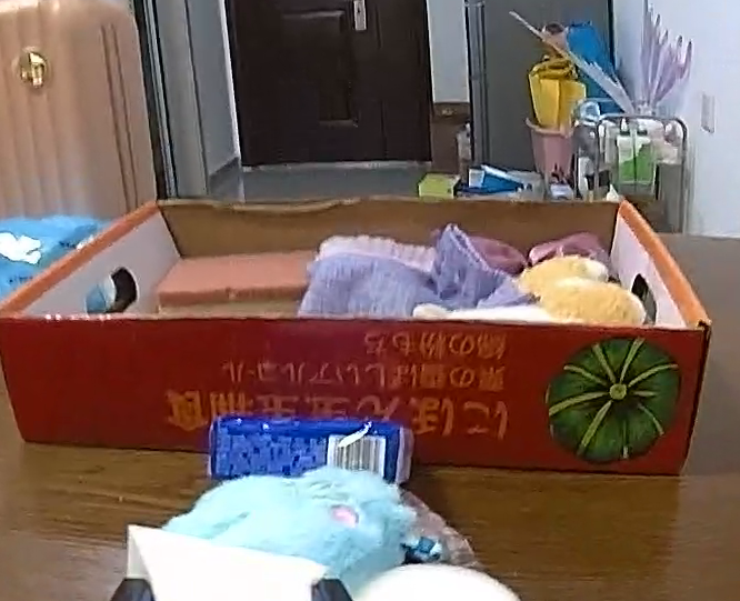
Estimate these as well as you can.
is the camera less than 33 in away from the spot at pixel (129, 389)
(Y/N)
Y

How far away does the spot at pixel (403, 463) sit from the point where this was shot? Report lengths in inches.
Roughly 12.0 in

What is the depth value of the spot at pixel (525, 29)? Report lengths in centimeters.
Roughly 294.5 cm

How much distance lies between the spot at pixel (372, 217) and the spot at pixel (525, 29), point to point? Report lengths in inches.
Roughly 104.0 in

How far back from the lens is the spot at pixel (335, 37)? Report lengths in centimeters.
Roughly 465.4 cm

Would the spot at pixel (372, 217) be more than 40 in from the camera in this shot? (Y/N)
N

